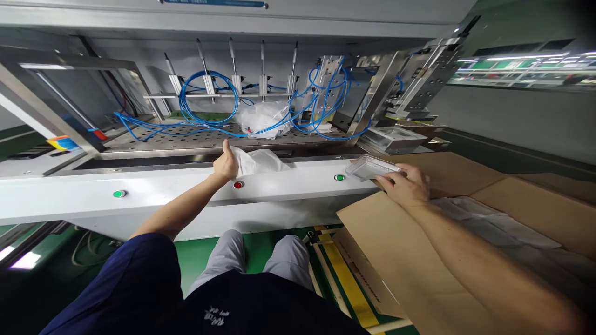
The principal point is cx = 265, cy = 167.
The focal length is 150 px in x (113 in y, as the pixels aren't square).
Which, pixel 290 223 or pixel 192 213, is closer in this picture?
pixel 192 213

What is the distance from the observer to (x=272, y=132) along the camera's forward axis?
2.177ft

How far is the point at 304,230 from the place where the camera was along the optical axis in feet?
4.24

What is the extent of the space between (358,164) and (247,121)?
535 mm

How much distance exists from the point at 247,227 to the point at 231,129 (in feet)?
2.89

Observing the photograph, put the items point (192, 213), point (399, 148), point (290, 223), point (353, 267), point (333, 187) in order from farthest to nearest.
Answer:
point (290, 223) → point (353, 267) → point (399, 148) → point (333, 187) → point (192, 213)

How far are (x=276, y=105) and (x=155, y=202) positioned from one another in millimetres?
650

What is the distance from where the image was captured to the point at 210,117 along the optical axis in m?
0.89

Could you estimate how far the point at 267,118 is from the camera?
2.210ft

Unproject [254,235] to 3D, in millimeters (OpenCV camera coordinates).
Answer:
(-87, 748, 1203)

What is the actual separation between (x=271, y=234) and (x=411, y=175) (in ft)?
3.91

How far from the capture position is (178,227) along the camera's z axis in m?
0.33

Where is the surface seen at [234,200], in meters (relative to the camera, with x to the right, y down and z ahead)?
(-0.102, 0.152, 0.490)

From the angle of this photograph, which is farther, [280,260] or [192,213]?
[280,260]

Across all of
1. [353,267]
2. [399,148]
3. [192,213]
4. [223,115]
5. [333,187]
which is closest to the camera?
[192,213]

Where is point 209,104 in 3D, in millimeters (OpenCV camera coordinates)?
(-406, -603, 1070)

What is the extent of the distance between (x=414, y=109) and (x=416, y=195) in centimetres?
46.5

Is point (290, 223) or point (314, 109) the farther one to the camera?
point (290, 223)

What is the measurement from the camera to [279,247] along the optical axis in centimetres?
70.5

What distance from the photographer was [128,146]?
58.9 cm

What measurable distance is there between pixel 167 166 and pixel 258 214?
633 mm

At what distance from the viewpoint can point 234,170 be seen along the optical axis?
44.1 centimetres

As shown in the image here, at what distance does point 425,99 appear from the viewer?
519mm
